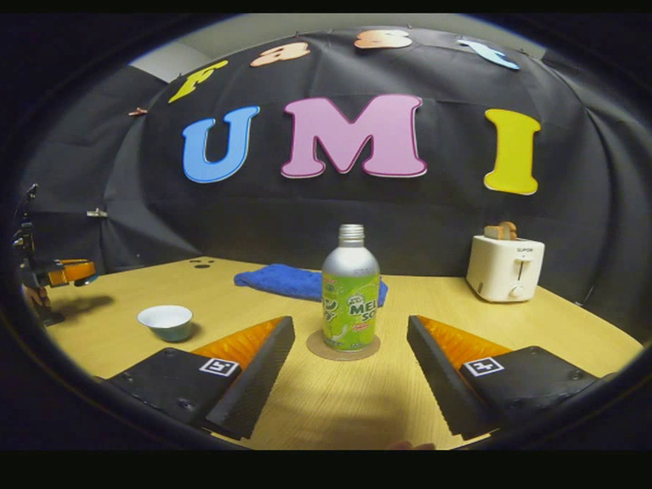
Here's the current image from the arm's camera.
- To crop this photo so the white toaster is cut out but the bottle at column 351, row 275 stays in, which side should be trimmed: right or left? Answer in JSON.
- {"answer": "right"}
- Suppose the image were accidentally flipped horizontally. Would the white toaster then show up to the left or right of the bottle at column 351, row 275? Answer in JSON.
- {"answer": "left"}
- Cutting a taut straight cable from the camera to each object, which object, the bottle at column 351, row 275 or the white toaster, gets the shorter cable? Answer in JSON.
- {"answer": "the bottle"}
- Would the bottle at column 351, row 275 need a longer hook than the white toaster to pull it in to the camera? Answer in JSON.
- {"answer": "no"}
